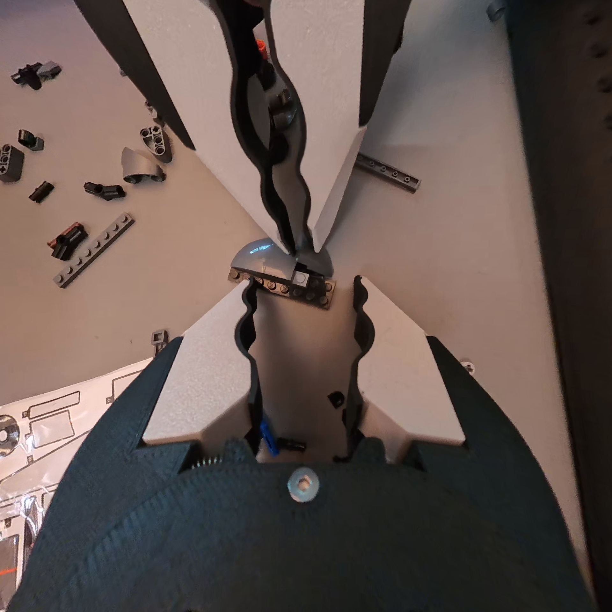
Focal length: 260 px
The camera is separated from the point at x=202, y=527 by 44 millimetres.
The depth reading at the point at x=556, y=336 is 139 millimetres.
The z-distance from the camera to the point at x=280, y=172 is 168 millimetres.
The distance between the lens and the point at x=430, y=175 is 159 millimetres.
